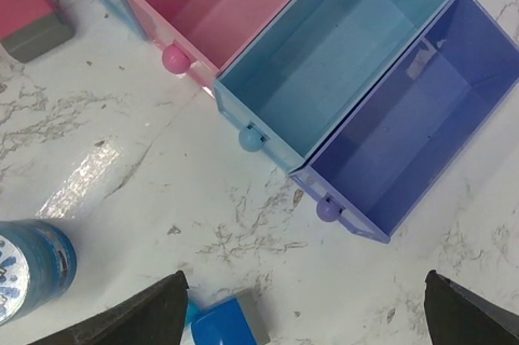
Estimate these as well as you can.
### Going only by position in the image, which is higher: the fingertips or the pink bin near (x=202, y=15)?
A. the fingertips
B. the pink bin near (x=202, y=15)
B.

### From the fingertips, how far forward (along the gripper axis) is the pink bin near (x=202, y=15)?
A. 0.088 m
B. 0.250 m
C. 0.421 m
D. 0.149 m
B.

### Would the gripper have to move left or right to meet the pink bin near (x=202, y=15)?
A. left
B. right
A.

